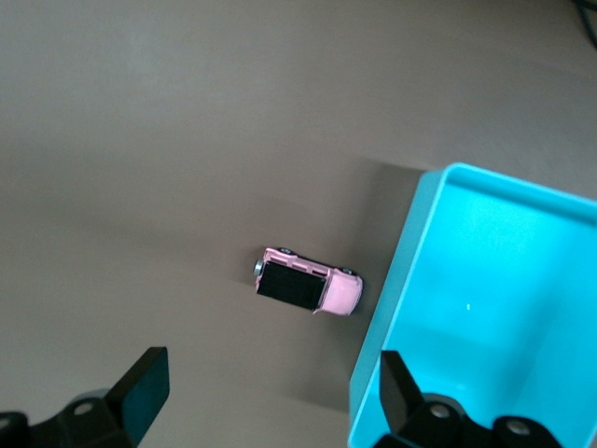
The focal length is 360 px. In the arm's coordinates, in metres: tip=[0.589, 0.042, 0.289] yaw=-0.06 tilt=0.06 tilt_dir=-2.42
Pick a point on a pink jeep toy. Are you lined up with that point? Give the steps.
Pink jeep toy: pixel (293, 279)
Going straight down, the gripper lands at: (300, 235)
Error right in the image ≈ -0.007 m
Error up in the image ≈ -0.041 m
Image right, in the arm's axes = (cos(yaw), sin(yaw)) = (cos(-0.06), sin(-0.06)) = (0.998, -0.060)
Image up, in the arm's axes = (-sin(yaw), cos(yaw)) = (0.060, 0.998)
Move = error right × image right + error up × image up = -0.007 × (0.998, -0.060) + (-0.041) × (0.060, 0.998) = (-0.009, -0.040) m
Goal = tip + move = (0.589, 0.042) + (-0.009, -0.040) = (0.580, 0.002) m
Distance to move = √((-0.009)² + (-0.040)²) = 0.041 m
Lined up (within 0.02 m)? 0.041 ≥ 0.02, so no
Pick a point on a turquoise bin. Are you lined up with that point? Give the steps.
Turquoise bin: pixel (486, 308)
Going straight down, the gripper lands at: (300, 235)
Error right in the image ≈ 0.233 m
Error up in the image ≈ -0.095 m
Image right, in the arm's axes = (cos(yaw), sin(yaw)) = (cos(-0.06), sin(-0.06)) = (0.998, -0.060)
Image up, in the arm's axes = (-sin(yaw), cos(yaw)) = (0.060, 0.998)
Move = error right × image right + error up × image up = 0.233 × (0.998, -0.060) + (-0.095) × (0.060, 0.998) = (0.227, -0.109) m
Goal = tip + move = (0.589, 0.042) + (0.227, -0.109) = (0.816, -0.067) m
Distance to move = √(0.227² + (-0.109)²) = 0.252 m
Lined up (within 0.02 m)? 0.252 ≥ 0.02, so no
